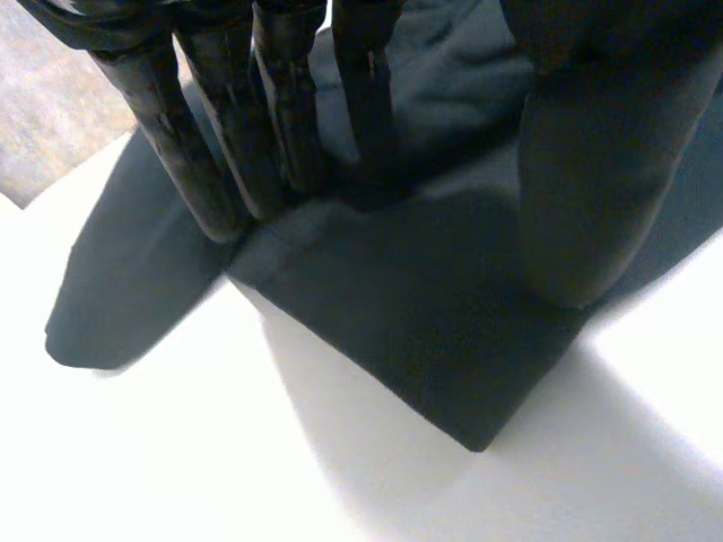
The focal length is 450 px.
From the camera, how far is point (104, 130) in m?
0.675

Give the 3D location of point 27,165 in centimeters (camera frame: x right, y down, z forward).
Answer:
(-50.2, -16.4, 65.9)

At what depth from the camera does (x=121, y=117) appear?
675mm

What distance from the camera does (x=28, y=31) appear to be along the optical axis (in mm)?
586

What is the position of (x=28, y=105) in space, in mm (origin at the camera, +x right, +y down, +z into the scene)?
(-474, -241, 624)

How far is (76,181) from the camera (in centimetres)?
62.2

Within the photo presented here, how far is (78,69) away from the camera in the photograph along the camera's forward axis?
626 millimetres

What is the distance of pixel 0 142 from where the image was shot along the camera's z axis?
633 mm

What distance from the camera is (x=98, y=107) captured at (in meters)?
0.658

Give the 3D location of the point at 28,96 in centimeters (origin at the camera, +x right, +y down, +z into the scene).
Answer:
(-47.0, -25.1, 61.9)

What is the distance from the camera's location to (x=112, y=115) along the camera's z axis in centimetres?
66.9

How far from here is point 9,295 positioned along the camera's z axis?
1.368 ft
